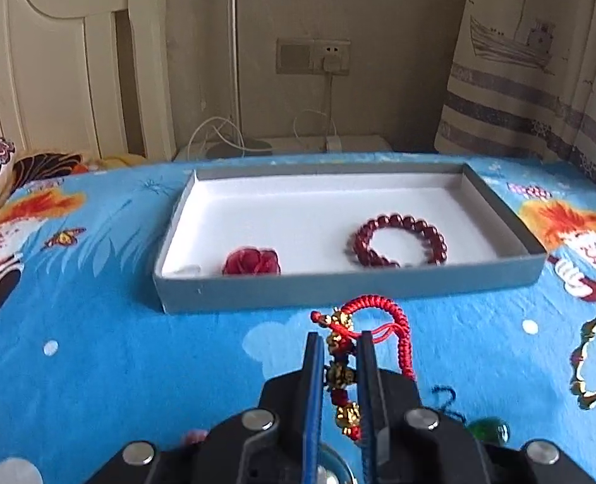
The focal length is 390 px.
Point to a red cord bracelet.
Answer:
(380, 321)

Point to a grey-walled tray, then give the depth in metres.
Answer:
(342, 286), 0.256 metres

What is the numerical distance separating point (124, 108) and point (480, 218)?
866 mm

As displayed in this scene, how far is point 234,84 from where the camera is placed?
2.652 feet

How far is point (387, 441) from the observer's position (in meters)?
0.068

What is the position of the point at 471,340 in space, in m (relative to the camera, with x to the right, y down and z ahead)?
(0.114, 0.066, 0.235)

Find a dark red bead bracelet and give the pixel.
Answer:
(399, 242)

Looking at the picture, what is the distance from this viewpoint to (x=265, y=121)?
3.098 ft

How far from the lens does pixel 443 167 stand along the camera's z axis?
39.8cm

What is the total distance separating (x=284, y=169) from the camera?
39.1 cm

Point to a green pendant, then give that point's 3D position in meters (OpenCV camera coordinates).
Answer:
(488, 428), at (0.101, 0.102, 0.175)

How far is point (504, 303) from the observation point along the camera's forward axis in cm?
26.1

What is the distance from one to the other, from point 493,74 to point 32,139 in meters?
1.113

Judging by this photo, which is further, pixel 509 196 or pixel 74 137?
pixel 74 137

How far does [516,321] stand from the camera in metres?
0.245

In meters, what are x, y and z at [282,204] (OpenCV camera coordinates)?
(-0.016, -0.037, 0.380)

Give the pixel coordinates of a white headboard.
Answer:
[26, 68]

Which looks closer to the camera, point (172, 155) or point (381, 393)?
point (381, 393)

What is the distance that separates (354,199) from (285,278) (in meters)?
0.168

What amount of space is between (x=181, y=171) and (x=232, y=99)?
458 mm

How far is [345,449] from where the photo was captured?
0.591ft

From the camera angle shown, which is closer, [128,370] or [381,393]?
[381,393]
